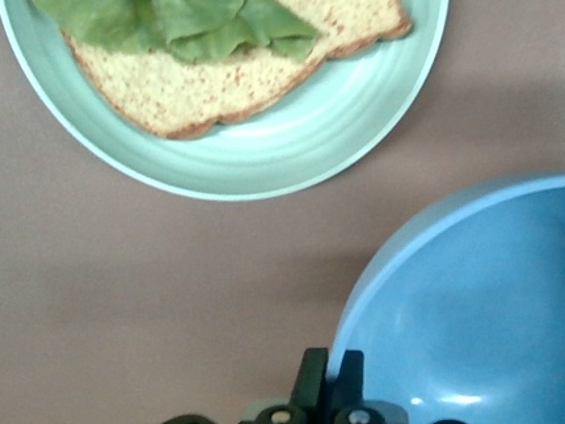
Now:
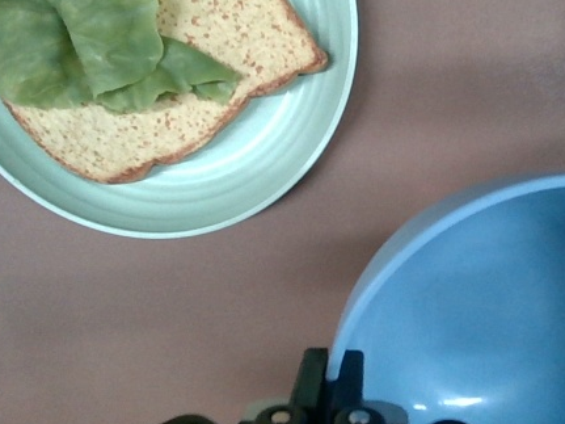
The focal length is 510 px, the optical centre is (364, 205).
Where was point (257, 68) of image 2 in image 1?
[338, 28]
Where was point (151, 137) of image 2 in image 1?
[218, 92]
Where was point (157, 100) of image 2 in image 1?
[233, 51]
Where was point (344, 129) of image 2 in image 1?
[415, 103]
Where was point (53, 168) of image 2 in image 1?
[109, 118]
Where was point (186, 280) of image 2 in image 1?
[234, 249]
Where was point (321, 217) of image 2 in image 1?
[382, 194]
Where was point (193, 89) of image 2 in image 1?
[270, 44]
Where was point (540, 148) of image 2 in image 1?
out of view
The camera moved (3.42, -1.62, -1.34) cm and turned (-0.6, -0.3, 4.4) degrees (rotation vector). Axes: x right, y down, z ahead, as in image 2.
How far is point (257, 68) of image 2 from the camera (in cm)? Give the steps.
Match in image 1: (338, 28)
Lens distortion: small
Corrected for the turn = (338, 28) rotated by (0.6, 0.3, -4.4) degrees = (327, 24)
Parallax in x = 327 - 257 = 70 px
Pixels from centre = 327 - 364 = -37 px
Depth = (focal length * move right - pixels from centre * move ahead) / parallax = (510 * 3.42 - (-37) * (-1.34)) / 70 = (1744.2 - 49.58) / 70 = 1694.62 / 70 = 24.2 cm
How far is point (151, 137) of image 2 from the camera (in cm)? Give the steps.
Match in image 1: (218, 92)
Lens distortion: small
Corrected for the turn = (218, 92) rotated by (0.6, 0.3, -4.4) degrees = (212, 98)
Parallax in x = 212 - 151 = 61 px
Pixels from centre = 212 - 364 = -152 px
Depth = (focal length * move right - pixels from centre * move ahead) / parallax = (510 * 3.42 - (-152) * (-1.34)) / 61 = (1744.2 - 203.68) / 61 = 1540.52 / 61 = 25.3 cm
